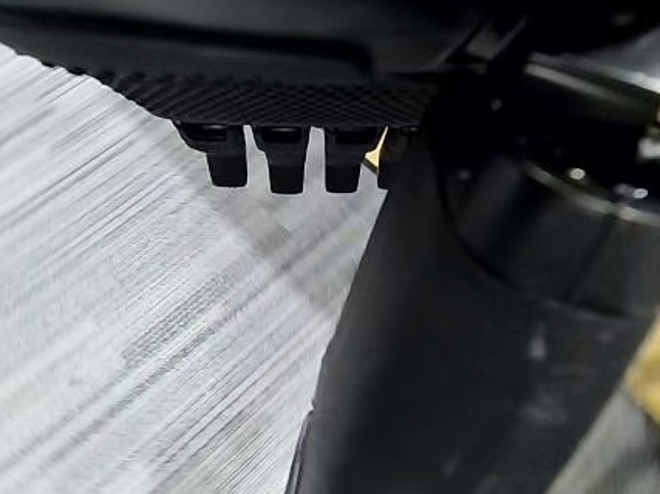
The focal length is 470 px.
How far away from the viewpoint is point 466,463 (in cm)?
6.3

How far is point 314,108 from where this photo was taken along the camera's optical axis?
75 mm

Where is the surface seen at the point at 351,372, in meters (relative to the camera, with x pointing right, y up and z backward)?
(0.003, -0.018, -0.068)

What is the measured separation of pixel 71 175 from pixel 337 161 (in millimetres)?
712

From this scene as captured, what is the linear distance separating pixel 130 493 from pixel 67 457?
0.091m

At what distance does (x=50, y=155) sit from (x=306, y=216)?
16.99 inches

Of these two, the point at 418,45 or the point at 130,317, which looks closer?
the point at 418,45

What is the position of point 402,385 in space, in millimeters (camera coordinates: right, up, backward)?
(9, -18, -61)

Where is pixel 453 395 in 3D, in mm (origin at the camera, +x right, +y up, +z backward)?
(15, -18, -58)

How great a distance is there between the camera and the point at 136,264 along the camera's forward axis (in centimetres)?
66.2

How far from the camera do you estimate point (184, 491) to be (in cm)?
54.7

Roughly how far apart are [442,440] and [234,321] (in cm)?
59.3

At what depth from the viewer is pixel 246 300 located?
0.644m

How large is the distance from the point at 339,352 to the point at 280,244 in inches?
24.05

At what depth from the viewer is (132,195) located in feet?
2.333

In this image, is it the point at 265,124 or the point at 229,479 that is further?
the point at 229,479

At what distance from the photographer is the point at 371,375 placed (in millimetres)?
64

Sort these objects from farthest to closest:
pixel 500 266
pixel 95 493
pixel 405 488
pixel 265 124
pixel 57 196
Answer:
1. pixel 57 196
2. pixel 95 493
3. pixel 265 124
4. pixel 405 488
5. pixel 500 266

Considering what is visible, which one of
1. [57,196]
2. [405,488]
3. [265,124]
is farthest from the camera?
[57,196]

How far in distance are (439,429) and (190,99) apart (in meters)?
0.062

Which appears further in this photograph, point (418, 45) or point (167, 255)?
point (167, 255)

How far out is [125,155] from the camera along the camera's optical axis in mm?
741

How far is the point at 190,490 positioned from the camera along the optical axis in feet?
1.798
